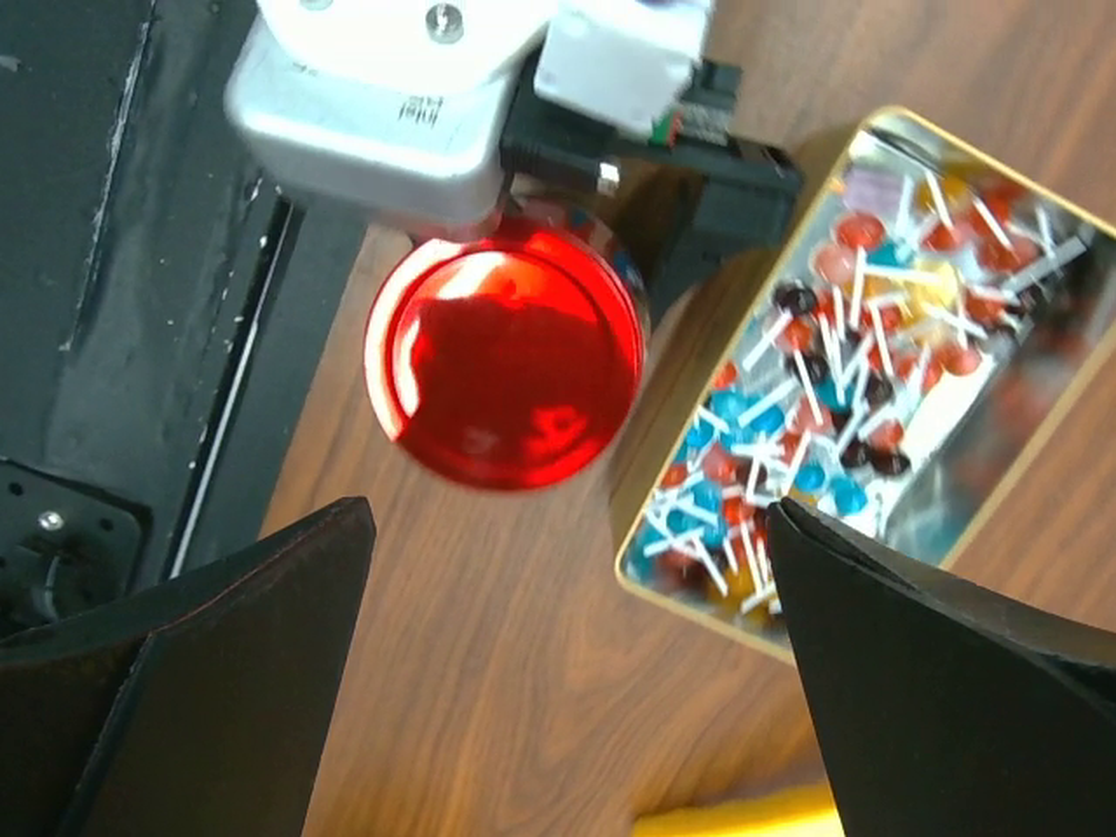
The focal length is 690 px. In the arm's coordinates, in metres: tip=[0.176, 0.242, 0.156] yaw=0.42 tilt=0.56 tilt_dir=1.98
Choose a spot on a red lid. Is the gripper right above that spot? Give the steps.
Red lid: at (506, 339)
Going straight down, the gripper lands at: (565, 486)
Error right in the picture ~ -0.013 m
Error up in the picture ~ 0.035 m
Picture right, in the arm's axes = (cos(yaw), sin(yaw)) = (cos(0.42), sin(0.42)) = (0.913, 0.408)
Picture up, in the arm's axes = (-sin(yaw), cos(yaw)) = (-0.408, 0.913)
Move = error right * picture right + error up * picture up = -0.013 * (0.913, 0.408) + 0.035 * (-0.408, 0.913) = (-0.026, 0.027) m
Target = tip + move = (0.176, 0.242) + (-0.026, 0.027) = (0.150, 0.269) m
Distance to move = sqrt((-0.026)**2 + 0.027**2) = 0.037 m
Lined up (within 0.02 m)? 0.037 >= 0.02, so no
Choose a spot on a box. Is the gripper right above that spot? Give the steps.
Box: at (925, 330)
Going straight down, the gripper lands at: (565, 486)
Error right in the picture ~ 0.141 m
Error up in the picture ~ 0.017 m
Picture right, in the arm's axes = (cos(yaw), sin(yaw)) = (cos(0.42), sin(0.42)) = (0.913, 0.408)
Picture up, in the arm's axes = (-sin(yaw), cos(yaw)) = (-0.408, 0.913)
Move = error right * picture right + error up * picture up = 0.141 * (0.913, 0.408) + 0.017 * (-0.408, 0.913) = (0.122, 0.073) m
Target = tip + move = (0.176, 0.242) + (0.122, 0.073) = (0.298, 0.315) m
Distance to move = sqrt(0.122**2 + 0.073**2) = 0.142 m
Lined up (within 0.02 m)? 0.142 >= 0.02, so no
